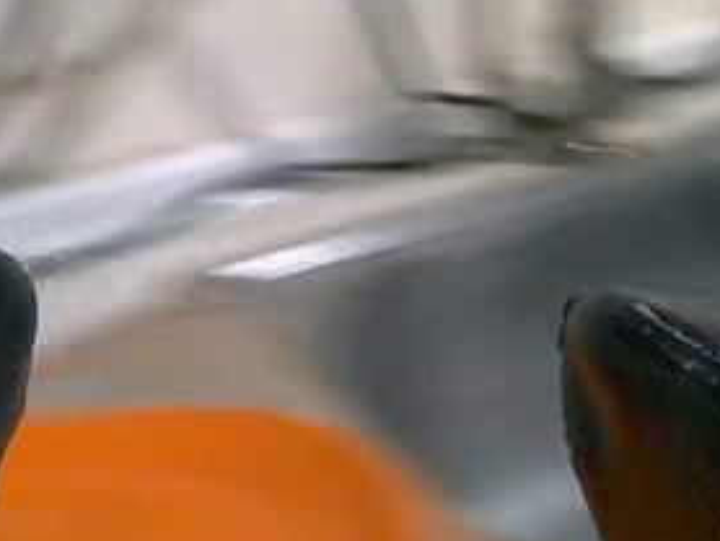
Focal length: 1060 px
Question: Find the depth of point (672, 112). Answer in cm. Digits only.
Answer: 63.5

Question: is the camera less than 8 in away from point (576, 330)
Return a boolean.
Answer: True

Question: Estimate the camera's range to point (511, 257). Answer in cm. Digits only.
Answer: 53.6

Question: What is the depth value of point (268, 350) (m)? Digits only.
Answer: 0.415

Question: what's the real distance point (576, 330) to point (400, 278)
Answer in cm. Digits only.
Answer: 39.1

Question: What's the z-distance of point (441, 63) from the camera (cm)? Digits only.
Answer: 60.8

